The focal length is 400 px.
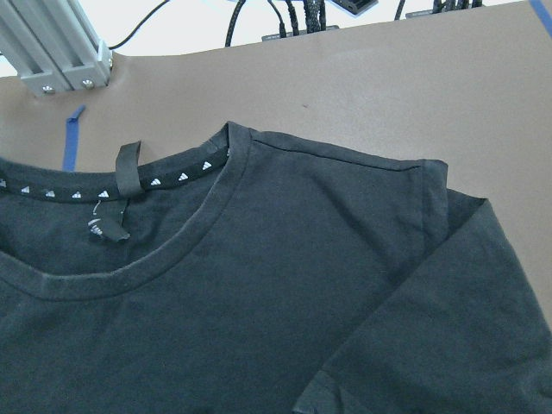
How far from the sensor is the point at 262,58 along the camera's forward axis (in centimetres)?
34.0

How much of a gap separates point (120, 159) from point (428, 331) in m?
0.238

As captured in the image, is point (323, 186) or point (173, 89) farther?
point (173, 89)

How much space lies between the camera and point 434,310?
0.747ft

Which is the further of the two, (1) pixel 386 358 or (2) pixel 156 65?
(2) pixel 156 65

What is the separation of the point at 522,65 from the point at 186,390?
0.340m

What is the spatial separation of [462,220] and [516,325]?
6.8 cm

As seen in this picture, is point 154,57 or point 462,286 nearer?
point 462,286

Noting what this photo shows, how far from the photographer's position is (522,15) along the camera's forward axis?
0.341 m

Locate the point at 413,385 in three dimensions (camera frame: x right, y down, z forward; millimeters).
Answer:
(73, 96, 213)

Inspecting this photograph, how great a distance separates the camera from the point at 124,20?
0.540 m

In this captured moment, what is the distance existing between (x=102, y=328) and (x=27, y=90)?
224 mm

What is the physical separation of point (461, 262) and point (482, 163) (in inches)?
3.25

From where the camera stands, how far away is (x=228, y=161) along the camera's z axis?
0.935 feet

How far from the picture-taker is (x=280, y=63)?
336 mm

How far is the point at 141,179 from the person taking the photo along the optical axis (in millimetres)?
284

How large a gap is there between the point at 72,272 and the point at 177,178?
9.3 cm

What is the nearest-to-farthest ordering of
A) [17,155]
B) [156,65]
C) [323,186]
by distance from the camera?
[323,186] < [17,155] < [156,65]

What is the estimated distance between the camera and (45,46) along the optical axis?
29.0cm

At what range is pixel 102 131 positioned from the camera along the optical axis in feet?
1.035

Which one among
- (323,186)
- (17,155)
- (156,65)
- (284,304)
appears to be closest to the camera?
(284,304)

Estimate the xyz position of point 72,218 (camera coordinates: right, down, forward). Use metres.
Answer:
(-0.143, 0.009, 0.280)

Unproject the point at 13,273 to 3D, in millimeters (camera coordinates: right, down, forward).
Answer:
(-174, 45, 262)
